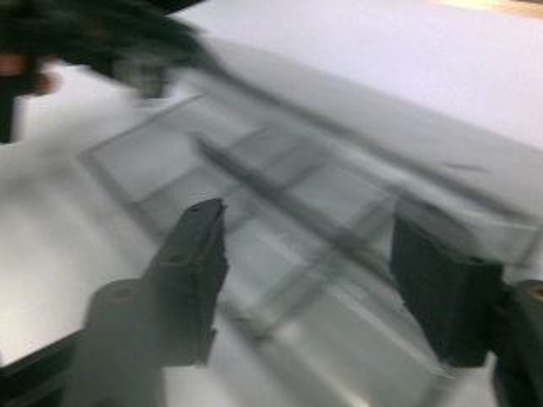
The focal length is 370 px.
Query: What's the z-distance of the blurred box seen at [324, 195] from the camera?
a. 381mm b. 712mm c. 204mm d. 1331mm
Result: c
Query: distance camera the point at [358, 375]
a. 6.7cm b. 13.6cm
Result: b
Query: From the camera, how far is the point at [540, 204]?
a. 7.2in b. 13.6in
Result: a
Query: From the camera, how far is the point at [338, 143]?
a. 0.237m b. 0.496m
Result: a
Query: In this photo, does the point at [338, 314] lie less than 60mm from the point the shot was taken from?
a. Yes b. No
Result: b
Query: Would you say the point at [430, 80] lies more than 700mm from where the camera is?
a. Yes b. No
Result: b
